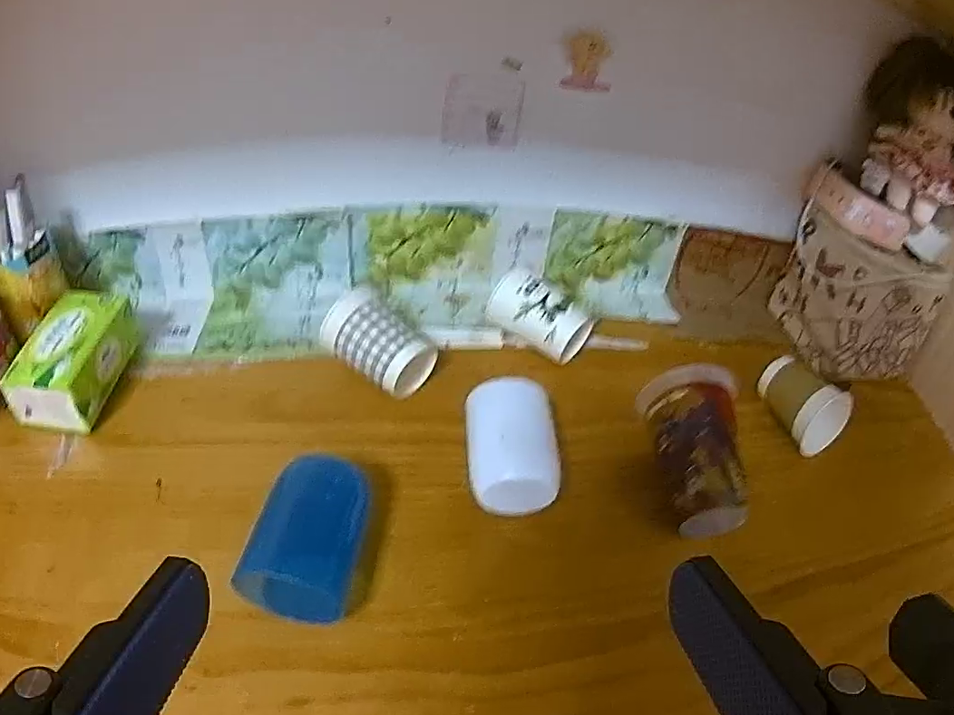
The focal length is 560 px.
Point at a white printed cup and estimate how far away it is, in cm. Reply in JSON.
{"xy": [540, 315], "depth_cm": 49.3}
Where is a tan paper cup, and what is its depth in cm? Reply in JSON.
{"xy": [804, 401], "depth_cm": 42.7}
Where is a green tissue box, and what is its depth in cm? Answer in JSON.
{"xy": [71, 360], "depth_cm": 40.1}
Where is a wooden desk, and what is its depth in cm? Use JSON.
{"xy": [432, 703], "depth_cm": 29.7}
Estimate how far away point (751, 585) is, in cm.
35.3
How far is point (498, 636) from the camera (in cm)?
33.0
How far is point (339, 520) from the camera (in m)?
0.333
